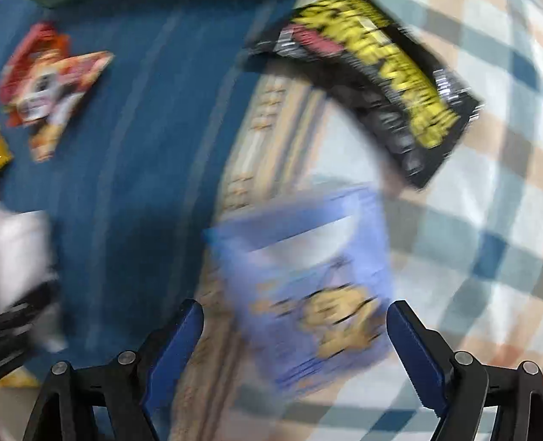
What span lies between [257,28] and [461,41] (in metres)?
0.120

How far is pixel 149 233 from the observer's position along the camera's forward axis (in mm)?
130

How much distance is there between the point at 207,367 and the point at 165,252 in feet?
0.233

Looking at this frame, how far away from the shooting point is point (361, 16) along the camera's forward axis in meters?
0.100

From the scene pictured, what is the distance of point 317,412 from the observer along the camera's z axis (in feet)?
0.435

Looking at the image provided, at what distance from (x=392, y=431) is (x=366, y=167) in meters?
0.182

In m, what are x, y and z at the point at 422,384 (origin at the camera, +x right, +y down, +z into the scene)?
(0.045, 0.050, 0.060)

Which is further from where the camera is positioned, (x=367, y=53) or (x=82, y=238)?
(x=82, y=238)

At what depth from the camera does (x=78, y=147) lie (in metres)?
0.128

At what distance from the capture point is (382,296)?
104 mm

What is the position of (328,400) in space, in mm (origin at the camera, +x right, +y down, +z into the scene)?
(32, 109, 131)

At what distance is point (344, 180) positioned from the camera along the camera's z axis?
11.8 cm

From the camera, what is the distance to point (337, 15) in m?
0.101

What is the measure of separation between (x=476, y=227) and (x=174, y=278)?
164mm

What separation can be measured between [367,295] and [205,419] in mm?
141

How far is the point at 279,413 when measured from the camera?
135 mm

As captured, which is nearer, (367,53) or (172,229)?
(367,53)

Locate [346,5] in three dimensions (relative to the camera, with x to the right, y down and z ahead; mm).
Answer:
(35, -112, 99)

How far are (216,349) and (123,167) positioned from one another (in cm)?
11.2

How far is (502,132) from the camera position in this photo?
10.4 cm
